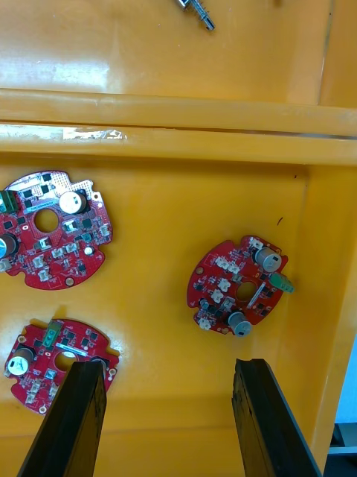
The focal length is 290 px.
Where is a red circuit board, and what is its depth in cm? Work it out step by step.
Position in the image: (239, 264)
Endpoints: (187, 299), (270, 273)
Size in pixels = sqrt((270 - 187)^2 + (299 - 273)^2) = 87 px
Actual size: about 7.5 cm
Depth = focal length * actual size / size in pixels = 290 * 7.5 / 87 = 25.0 cm
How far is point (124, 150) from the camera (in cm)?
16.0
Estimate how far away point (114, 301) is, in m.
0.253
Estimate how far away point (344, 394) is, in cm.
29.8
